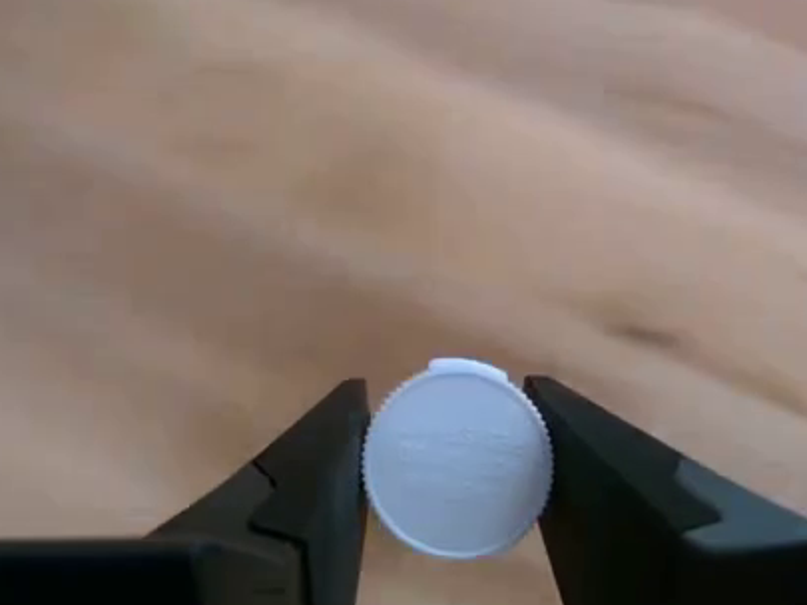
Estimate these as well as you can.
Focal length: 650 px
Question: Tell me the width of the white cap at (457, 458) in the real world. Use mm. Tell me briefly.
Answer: A grasp on the white cap at (457, 458) requires a jaw opening of about 25 mm.

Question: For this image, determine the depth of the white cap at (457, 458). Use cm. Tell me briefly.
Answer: From the viewpoint of this photo, the white cap at (457, 458) is 8.6 cm away.

